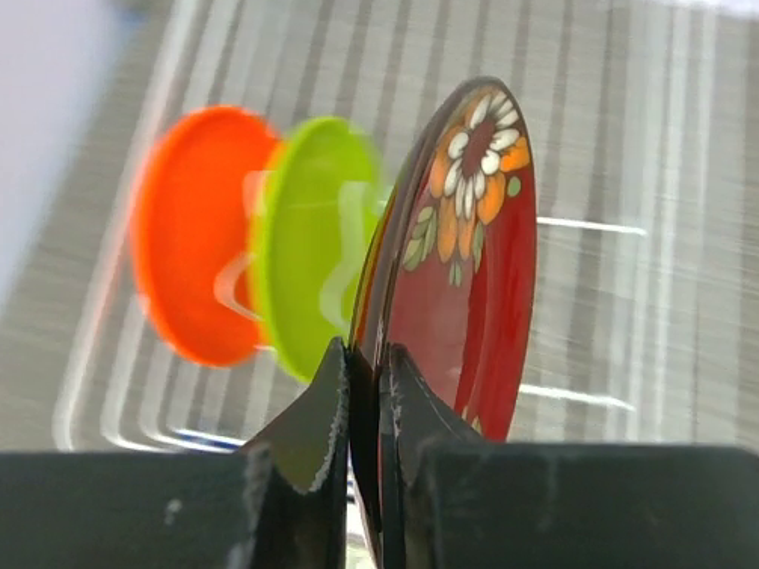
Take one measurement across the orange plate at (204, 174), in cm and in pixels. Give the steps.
Physical size ~ 13.7 cm
Edge pixels: (188, 358), (211, 107)
Size in the image = sqrt((211 - 188)**2 + (358 - 107)**2) = 252 px
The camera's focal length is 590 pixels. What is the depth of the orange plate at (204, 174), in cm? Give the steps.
Distance from the camera = focal length * physical size / size in the image = 590 * 13.7 / 252 = 32.1 cm
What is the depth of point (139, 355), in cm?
41.4
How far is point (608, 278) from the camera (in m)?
0.392
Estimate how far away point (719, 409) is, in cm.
36.4
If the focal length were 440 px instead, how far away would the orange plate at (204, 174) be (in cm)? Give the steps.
Distance from the camera = focal length * physical size / size in the image = 440 * 13.7 / 252 = 23.9 cm
